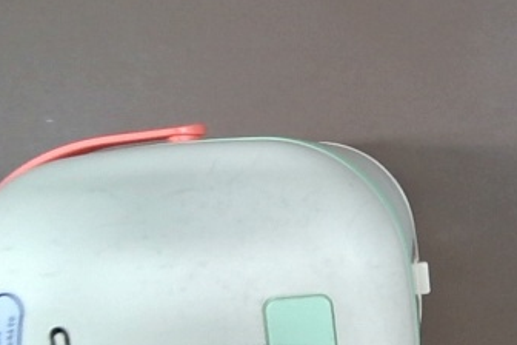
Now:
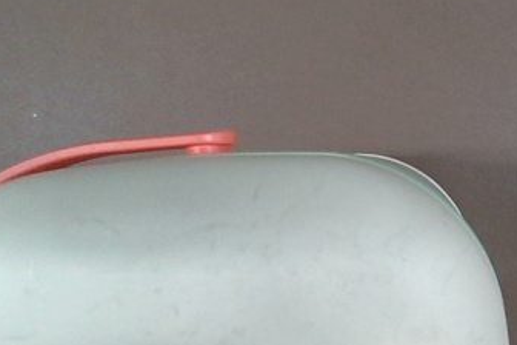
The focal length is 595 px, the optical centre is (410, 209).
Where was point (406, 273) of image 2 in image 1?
[320, 219]
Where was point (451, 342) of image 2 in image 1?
[355, 268]
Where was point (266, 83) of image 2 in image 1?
[241, 87]
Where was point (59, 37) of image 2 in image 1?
[67, 54]
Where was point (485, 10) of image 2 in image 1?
[420, 18]
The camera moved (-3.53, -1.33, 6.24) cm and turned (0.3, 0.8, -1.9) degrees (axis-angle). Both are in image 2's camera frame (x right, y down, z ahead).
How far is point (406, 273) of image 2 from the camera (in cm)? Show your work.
Same point in image 1: (320, 219)
Lens distortion: small
Corrected for the turn = (320, 219) rotated by (-0.3, -0.8, 1.9) degrees = (311, 219)
Parallax in x = 311 - 406 = -95 px
Pixels from centre = 311 - 410 = -99 px
Depth = (focal length * move right - pixels from centre * move ahead) / parallax = (595 * (-3.53) - (-99) * 6.24) / (-95) = (-2100.35 - (-617.76)) / (-95) = -1482.59 / (-95) = 15.6 cm
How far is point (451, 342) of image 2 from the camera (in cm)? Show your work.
Same point in image 1: (355, 268)
Lens distortion: small
Corrected for the turn = (355, 268) rotated by (-0.3, -0.8, 1.9) degrees = (345, 269)
Parallax in x = 345 - 451 = -106 px
Pixels from centre = 345 - 410 = -65 px
Depth = (focal length * move right - pixels from centre * move ahead) / parallax = (595 * (-3.53) - (-65) * 6.24) / (-106) = (-2100.35 - (-405.6)) / (-106) = -1694.75 / (-106) = 16.0 cm
